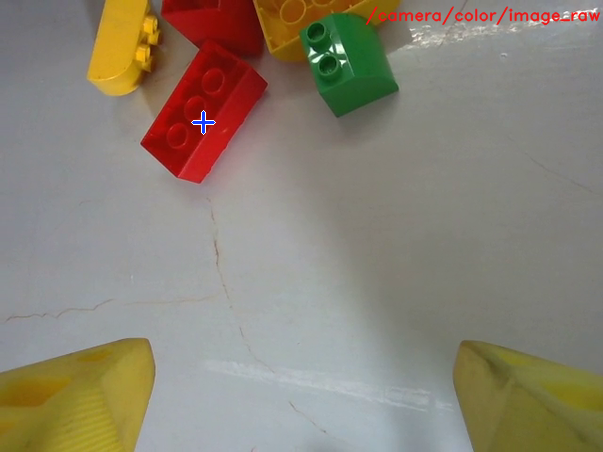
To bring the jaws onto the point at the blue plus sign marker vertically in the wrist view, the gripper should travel 0.036 m up.
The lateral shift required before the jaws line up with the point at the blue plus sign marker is 0.049 m to the left.
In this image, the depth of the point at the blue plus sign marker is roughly 0.180 m.
